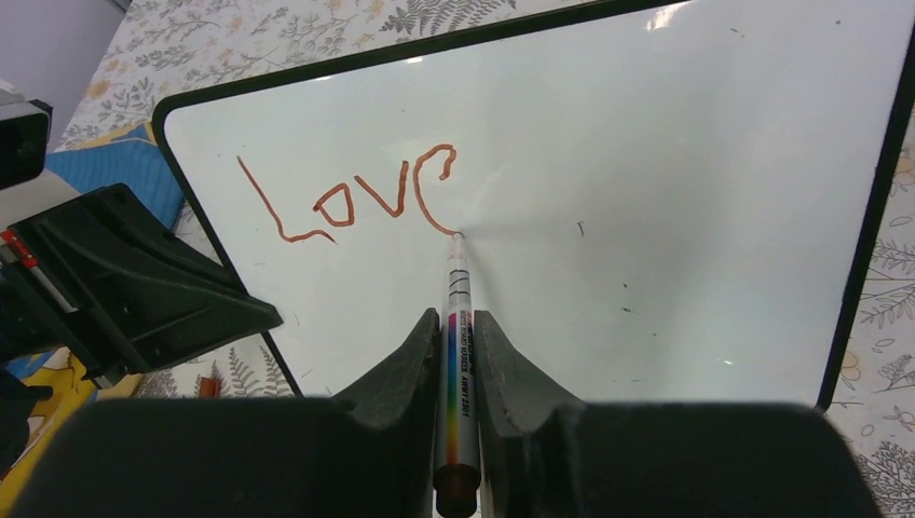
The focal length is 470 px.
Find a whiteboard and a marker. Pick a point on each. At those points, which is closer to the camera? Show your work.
Whiteboard: pixel (656, 137), depth ~ 18.1 cm
Marker: pixel (455, 475), depth ~ 9.0 cm
Depths: 9.0 < 18.1
Closer to the camera: marker
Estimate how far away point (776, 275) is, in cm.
20.0
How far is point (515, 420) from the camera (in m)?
0.066
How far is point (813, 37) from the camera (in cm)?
15.3
